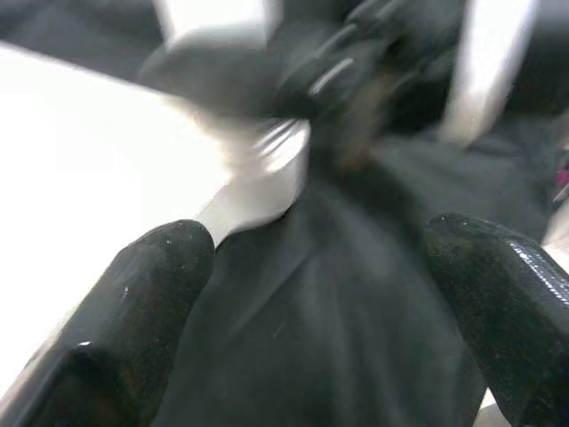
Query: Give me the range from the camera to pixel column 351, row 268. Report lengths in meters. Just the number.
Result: 0.160
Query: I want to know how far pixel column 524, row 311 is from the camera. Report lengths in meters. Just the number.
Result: 0.061
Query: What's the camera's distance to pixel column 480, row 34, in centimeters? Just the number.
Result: 8.5
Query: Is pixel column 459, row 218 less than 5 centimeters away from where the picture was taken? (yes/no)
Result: No
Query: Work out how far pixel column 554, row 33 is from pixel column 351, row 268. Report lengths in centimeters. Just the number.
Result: 10.7
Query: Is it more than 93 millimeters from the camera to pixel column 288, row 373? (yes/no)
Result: Yes
